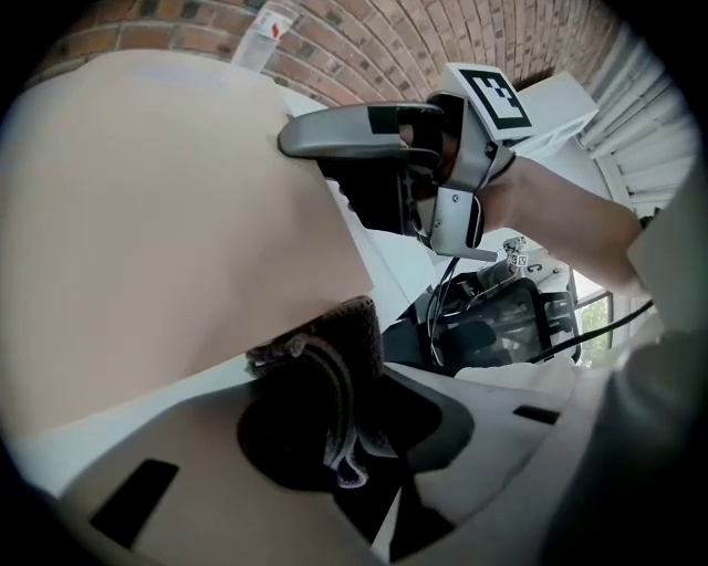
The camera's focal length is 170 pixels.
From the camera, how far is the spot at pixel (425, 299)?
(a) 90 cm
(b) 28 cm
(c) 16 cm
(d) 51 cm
d
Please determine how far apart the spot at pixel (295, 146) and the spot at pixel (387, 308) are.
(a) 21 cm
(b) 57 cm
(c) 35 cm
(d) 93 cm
a
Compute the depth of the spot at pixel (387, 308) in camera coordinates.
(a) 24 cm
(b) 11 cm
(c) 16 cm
a
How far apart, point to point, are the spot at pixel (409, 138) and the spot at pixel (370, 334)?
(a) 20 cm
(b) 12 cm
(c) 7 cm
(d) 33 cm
b
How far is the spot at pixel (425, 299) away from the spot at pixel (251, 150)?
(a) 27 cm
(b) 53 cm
b
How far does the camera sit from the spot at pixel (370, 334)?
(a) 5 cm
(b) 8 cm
b
